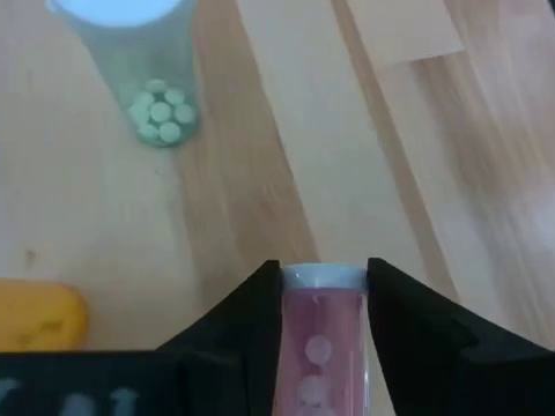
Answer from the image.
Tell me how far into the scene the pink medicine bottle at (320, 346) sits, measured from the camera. 97 mm
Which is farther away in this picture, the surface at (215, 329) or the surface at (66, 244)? the surface at (66, 244)
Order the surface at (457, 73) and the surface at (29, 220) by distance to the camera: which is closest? the surface at (29, 220)
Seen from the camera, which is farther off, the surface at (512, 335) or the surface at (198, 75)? the surface at (198, 75)
